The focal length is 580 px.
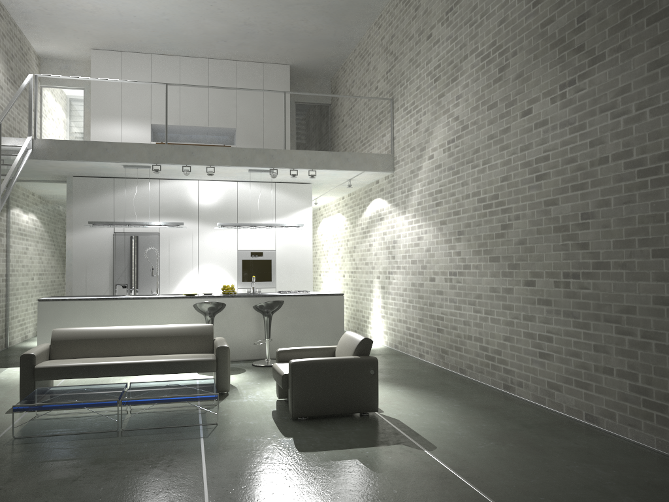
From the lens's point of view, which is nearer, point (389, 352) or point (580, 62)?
point (580, 62)

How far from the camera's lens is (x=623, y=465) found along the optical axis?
3999 millimetres

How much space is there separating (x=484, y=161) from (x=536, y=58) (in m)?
1.36

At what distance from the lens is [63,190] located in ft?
34.5

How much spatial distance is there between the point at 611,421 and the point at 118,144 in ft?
24.4

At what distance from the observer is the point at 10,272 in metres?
10.3

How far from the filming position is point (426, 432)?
483 cm

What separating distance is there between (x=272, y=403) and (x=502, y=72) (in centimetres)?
435

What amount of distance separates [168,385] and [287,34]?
813cm

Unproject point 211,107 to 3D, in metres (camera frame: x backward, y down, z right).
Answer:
(-12.66, -3.13, -2.69)

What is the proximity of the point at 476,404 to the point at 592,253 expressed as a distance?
1.90m

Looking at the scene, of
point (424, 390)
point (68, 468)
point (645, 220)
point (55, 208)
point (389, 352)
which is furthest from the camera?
point (55, 208)

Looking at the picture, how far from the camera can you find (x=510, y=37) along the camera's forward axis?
6.25 meters

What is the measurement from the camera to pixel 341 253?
13187 mm

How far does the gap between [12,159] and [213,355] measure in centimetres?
435

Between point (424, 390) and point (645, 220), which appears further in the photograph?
point (424, 390)

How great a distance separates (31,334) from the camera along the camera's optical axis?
10.3 m

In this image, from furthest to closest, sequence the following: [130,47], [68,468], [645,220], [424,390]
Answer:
[130,47]
[424,390]
[645,220]
[68,468]

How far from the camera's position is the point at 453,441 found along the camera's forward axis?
4.57 m

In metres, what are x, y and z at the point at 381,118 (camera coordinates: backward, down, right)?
(-10.42, -2.38, 0.85)

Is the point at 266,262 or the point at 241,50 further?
the point at 241,50

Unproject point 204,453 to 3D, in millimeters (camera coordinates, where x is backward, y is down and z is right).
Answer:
(-4323, 1509, -968)

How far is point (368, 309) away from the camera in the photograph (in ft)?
36.7
